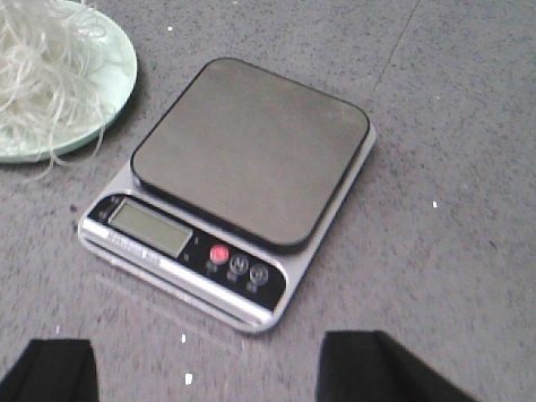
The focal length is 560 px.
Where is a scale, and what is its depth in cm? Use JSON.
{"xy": [218, 211], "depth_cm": 36.4}
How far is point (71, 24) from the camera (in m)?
0.43
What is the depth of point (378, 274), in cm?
38.2
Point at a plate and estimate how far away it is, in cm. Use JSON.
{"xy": [113, 78], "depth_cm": 46.7}
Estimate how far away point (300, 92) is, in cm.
42.4
